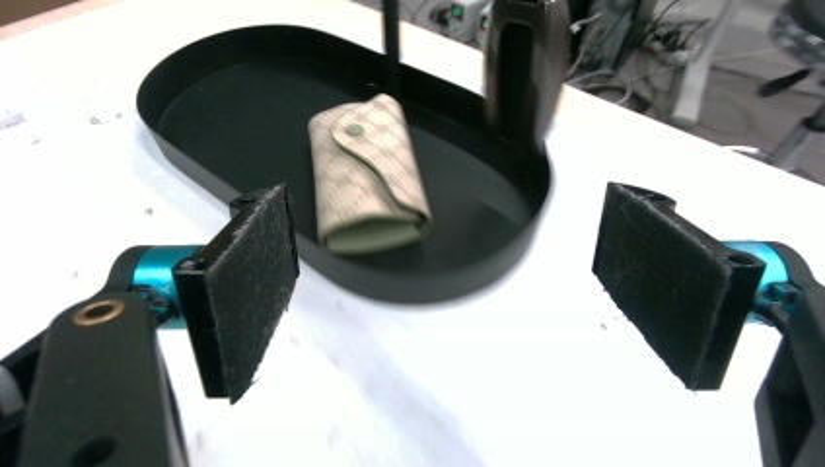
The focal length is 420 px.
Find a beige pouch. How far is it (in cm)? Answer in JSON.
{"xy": [370, 199], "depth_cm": 22.3}
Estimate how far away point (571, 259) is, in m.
0.23
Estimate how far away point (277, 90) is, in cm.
33.6
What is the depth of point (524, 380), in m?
0.19
